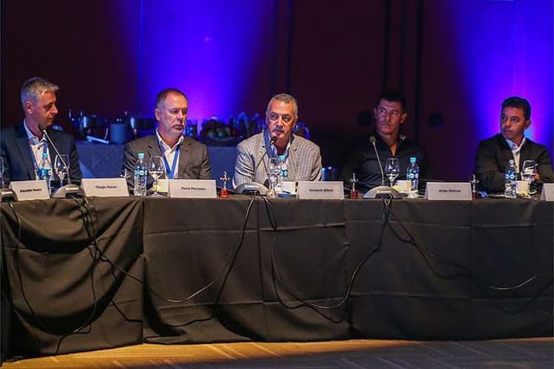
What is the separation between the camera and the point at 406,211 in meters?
7.52

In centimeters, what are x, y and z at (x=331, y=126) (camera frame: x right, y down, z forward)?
(46, -48, 1365)

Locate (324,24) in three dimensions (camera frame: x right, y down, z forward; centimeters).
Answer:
(39, -131, 1347)

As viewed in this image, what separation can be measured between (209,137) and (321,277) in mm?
4364

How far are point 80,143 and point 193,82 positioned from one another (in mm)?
2070

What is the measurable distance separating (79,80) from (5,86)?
1.99ft

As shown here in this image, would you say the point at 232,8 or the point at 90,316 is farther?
the point at 232,8

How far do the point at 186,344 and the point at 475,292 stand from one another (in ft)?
4.62

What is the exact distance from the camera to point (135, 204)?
6957mm

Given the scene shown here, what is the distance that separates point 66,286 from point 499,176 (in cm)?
316

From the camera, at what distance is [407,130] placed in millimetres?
13808

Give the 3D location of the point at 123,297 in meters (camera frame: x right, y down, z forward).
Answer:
(-0.66, 0.48, 7.00)

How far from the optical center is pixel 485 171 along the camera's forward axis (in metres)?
9.25

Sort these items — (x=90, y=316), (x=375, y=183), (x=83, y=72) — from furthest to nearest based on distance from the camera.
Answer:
(x=83, y=72) > (x=375, y=183) > (x=90, y=316)

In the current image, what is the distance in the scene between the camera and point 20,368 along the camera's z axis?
638cm

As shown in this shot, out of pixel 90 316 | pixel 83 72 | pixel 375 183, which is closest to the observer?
pixel 90 316

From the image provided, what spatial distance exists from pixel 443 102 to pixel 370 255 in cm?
639

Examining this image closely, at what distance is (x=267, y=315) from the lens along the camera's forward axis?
736cm

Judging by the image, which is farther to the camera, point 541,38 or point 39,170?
point 541,38

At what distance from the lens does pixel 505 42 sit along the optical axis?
13.6 metres

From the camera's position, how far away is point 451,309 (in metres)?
7.62

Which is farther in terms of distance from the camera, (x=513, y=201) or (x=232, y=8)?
(x=232, y=8)

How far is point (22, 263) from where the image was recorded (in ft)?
21.2
